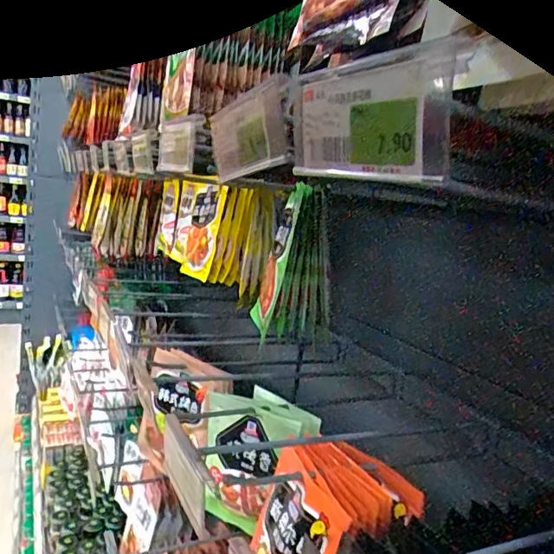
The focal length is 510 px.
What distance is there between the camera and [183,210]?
865 millimetres

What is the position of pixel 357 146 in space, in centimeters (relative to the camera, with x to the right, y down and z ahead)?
(3.2, -5.2, 20.0)

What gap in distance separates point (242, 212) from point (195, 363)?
221 mm

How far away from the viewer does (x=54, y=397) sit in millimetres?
1516

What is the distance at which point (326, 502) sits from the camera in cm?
41.2

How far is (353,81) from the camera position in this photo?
0.665 feet

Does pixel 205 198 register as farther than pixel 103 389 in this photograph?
No

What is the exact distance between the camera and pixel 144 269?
1064mm

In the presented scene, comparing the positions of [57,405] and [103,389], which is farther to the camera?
[57,405]

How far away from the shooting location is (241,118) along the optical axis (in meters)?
0.309

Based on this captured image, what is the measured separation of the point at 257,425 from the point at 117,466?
1.802 feet

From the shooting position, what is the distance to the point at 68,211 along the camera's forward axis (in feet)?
5.195

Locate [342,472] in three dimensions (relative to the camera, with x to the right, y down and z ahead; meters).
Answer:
(0.057, 0.170, 0.441)

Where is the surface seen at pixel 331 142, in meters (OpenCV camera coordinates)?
(0.023, -0.058, 0.218)

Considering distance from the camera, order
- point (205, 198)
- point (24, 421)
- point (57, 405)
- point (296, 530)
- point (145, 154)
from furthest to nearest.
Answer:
point (24, 421)
point (57, 405)
point (205, 198)
point (145, 154)
point (296, 530)

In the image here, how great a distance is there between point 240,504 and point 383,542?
0.250 m

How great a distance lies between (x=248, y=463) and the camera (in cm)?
57.9

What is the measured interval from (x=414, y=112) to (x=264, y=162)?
0.126m

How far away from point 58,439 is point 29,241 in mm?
691

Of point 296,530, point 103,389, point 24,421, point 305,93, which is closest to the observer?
point 305,93

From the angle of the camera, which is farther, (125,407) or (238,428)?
(125,407)

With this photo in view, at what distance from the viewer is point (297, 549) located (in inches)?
16.58

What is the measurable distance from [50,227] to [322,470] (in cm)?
144.7
